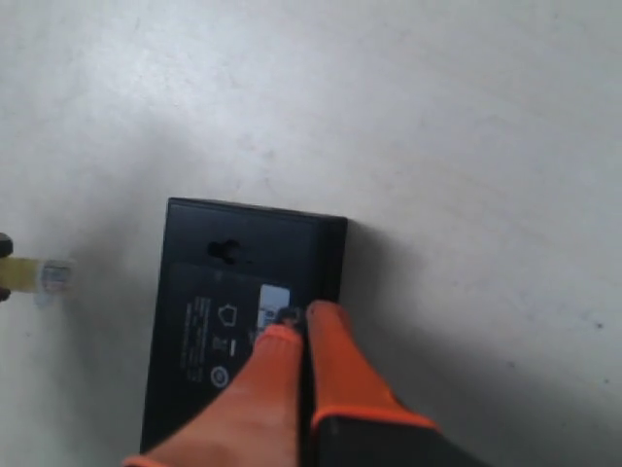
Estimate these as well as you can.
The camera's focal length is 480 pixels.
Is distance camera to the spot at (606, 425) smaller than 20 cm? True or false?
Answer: true
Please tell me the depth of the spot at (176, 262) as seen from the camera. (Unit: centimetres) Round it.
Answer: 14
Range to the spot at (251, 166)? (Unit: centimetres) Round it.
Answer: 16
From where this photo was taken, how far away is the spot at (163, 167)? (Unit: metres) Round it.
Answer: 0.18
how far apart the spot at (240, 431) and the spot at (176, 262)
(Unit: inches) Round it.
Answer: 3
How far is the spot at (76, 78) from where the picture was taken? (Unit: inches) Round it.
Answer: 8
